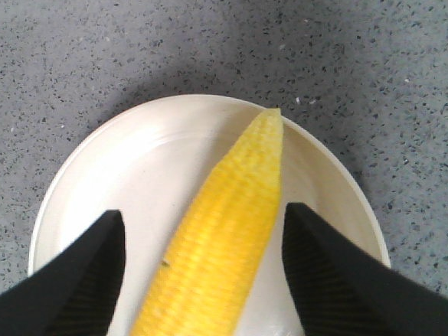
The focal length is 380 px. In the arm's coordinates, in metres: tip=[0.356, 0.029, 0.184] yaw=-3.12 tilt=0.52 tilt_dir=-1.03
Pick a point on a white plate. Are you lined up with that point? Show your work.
White plate: pixel (145, 163)
Going straight down, the gripper lands at: (229, 211)
Offset right in the image: about -0.063 m
Offset up in the image: about 0.018 m
Image right, in the arm's axes = (cos(yaw), sin(yaw)) = (cos(-3.12), sin(-3.12)) = (-1.000, -0.022)
Image up, in the arm's axes = (-sin(yaw), cos(yaw)) = (0.022, -1.000)
Move = offset right * image right + offset up * image up = -0.063 * (-1.000, -0.022) + 0.018 * (0.022, -1.000) = (0.063, -0.017) m
Target = tip + move = (0.356, 0.029) + (0.063, -0.017) = (0.419, 0.012) m
Distance to move = sqrt(0.063^2 + (-0.017)^2) = 0.065 m
Lined up (within 0.02 m)? 0.065 >= 0.02, so no
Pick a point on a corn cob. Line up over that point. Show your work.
Corn cob: pixel (201, 285)
Going straight down, the gripper lands at: (229, 211)
Offset right in the image: about -0.010 m
Offset up in the image: about -0.028 m
Image right, in the arm's axes = (cos(yaw), sin(yaw)) = (cos(-3.12), sin(-3.12)) = (-1.000, -0.022)
Image up, in the arm's axes = (-sin(yaw), cos(yaw)) = (0.022, -1.000)
Move = offset right * image right + offset up * image up = -0.010 * (-1.000, -0.022) + (-0.028) * (0.022, -1.000) = (0.009, 0.028) m
Target = tip + move = (0.356, 0.029) + (0.009, 0.028) = (0.365, 0.057) m
Distance to move = sqrt(0.009^2 + 0.028^2) = 0.029 m
Lined up before the move (within 0.02 m)? 0.029 >= 0.02, so no
